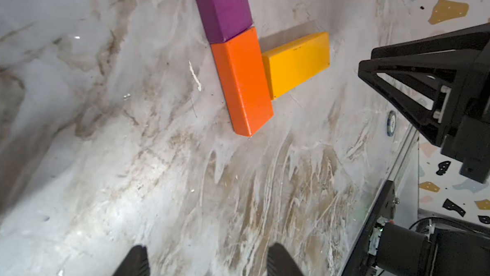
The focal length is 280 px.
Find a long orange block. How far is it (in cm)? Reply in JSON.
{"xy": [237, 54], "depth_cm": 16.5}
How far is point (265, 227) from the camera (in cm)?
22.5
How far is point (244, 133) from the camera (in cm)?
18.2
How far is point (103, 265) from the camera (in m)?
0.133
